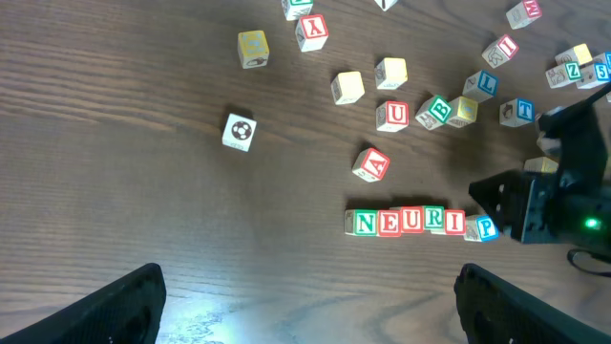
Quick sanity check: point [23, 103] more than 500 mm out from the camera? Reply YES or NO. NO
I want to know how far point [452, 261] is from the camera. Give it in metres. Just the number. 0.412
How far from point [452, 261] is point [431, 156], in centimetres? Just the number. 14.4
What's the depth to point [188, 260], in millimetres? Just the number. 332
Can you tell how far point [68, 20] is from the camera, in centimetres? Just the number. 33.5
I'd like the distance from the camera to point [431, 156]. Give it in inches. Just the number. 16.8
